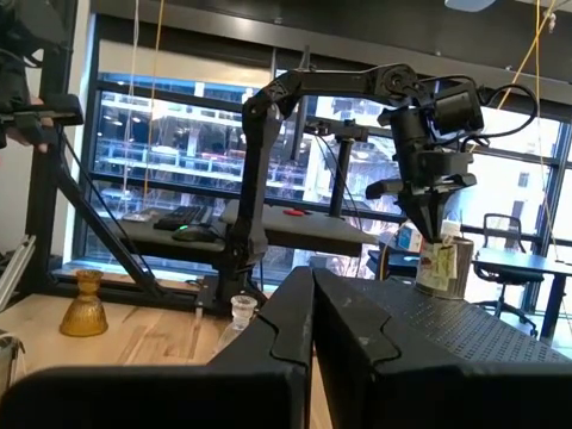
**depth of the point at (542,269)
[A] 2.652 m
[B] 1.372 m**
A

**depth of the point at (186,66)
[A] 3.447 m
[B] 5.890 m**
A

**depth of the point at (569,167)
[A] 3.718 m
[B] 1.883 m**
A

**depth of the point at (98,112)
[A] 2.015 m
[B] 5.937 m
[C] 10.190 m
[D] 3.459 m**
D

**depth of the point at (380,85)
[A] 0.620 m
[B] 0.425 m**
A

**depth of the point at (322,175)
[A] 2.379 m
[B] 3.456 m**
B

